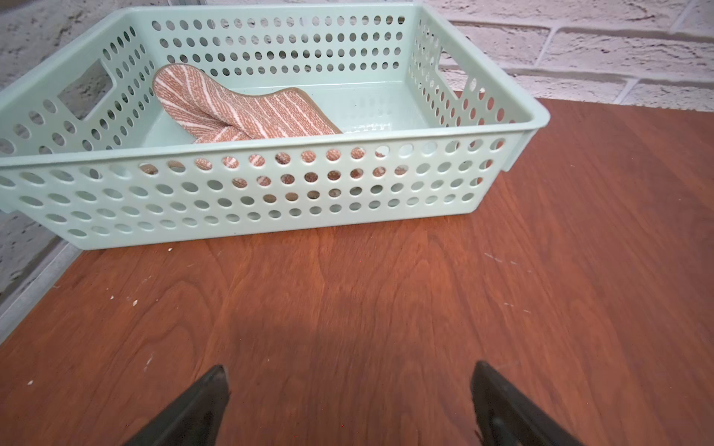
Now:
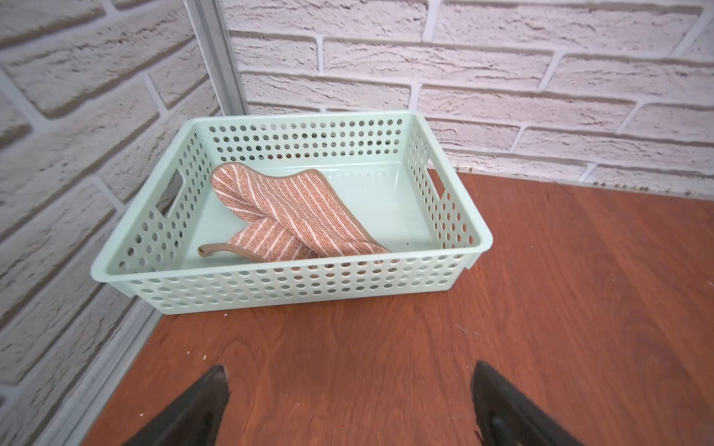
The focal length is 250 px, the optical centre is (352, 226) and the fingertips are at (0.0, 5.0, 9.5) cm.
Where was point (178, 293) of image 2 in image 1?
[84, 208]
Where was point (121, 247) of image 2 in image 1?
out of view
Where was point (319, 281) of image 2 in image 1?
[296, 191]
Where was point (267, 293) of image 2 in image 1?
[222, 211]
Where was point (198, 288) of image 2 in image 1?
[114, 199]
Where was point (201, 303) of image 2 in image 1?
[129, 230]
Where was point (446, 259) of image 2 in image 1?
[480, 150]
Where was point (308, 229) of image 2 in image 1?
[282, 133]
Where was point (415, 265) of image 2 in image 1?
[435, 162]
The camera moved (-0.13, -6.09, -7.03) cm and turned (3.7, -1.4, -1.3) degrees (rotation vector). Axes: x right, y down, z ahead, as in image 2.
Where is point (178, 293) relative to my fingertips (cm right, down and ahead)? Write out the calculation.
Same point in image 1: (84, 208)
Lens distortion: small
Without the rotation = (84, 208) rotated by (-3.7, 1.4, 1.3) degrees = (98, 219)
Disparity in x = 98 − 178 = -80 px
Pixels from centre = 98 − 352 = -254 px
Depth = (focal length × move right − pixels from centre × move ahead) ÷ disparity = (250 × (-0.13) − (-254) × (-7.03)) ÷ (-80) = (-32.5 − 1785.62) ÷ (-80) = -1818.12 ÷ (-80) = 22.7 cm
Right of the camera ≈ -15.8 cm
Down from the camera ≈ 5.7 cm
Offset = (right, down, depth) − fingertips = (-15.8, 5.7, 22.7) − (0.0, 5.0, 9.5) = (-15.8, 0.7, 13.2) cm
Is that point where the fingertips would close? no
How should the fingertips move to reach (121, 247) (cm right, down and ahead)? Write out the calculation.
Same point in image 1: out of view, so can't triangulate
Estimated depth ≈ 21.6 cm
Right of the camera = (x − centre x) × depth ÷ focal length = (121 − 352) × 21.6 ÷ 250 = -20.0 cm
Down from the camera = (y − centre y) × depth ÷ focal length = (247 − 226) × 21.6 ÷ 250 = 1.8 cm
Offset = (right, down, depth) − fingertips = (-20.0, 1.8, 21.6) − (0.0, 5.0, 9.5) = (-20.0, -3.2, 12.1) cm
Is that point where the fingertips would close? no
